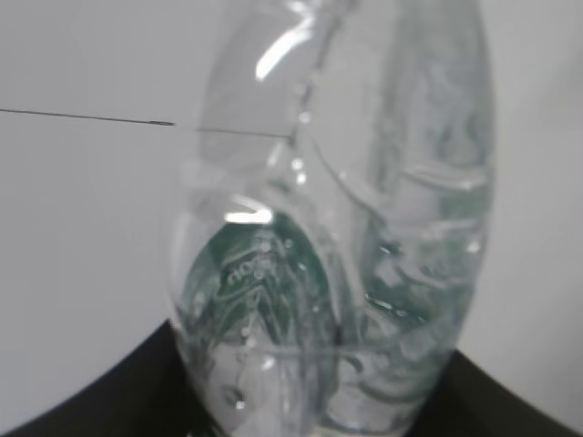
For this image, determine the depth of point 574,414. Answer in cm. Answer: 24.8 centimetres.
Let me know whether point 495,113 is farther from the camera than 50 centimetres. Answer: No.
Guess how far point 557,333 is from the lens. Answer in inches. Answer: 10.4 inches.
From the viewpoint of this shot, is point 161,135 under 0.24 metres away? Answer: No.
